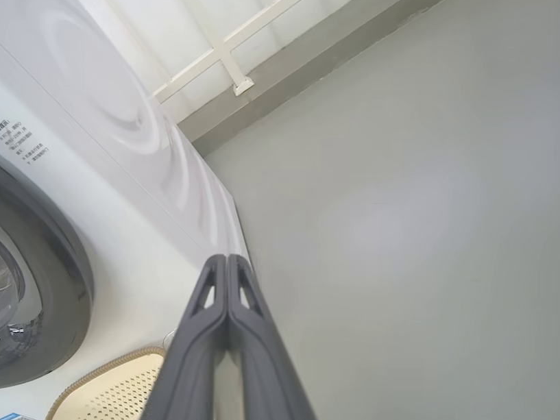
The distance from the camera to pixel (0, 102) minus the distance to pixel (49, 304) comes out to -106 mm.
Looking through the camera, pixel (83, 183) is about 339 mm away.
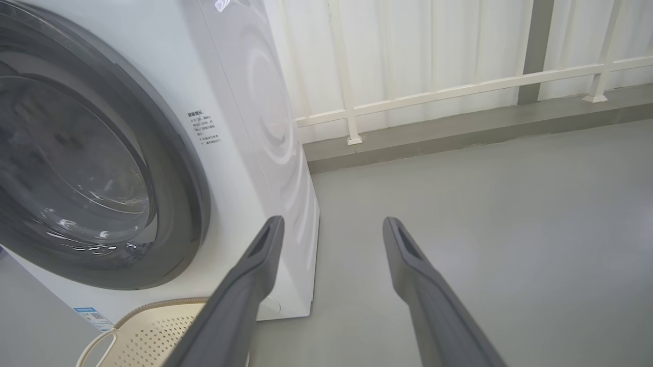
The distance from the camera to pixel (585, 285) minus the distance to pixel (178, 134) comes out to 182 mm.
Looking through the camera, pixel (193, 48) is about 295 mm away.
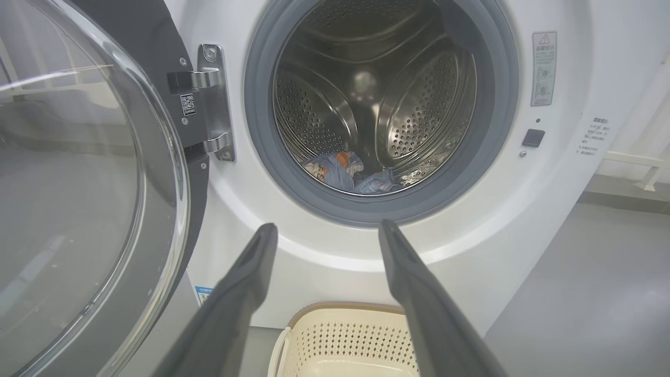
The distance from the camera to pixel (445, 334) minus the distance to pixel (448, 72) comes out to -555 mm.
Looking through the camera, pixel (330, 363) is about 511 mm away.
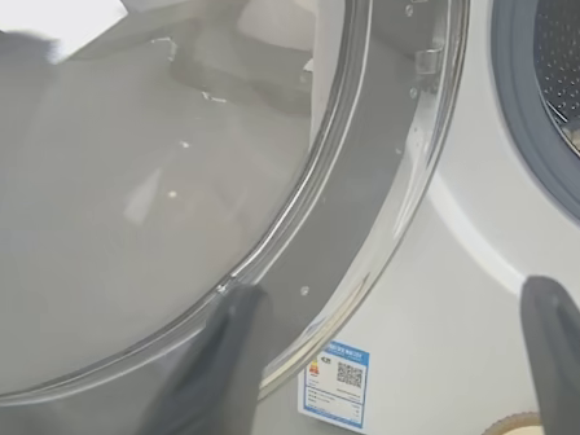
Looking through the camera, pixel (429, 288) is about 522 mm away.
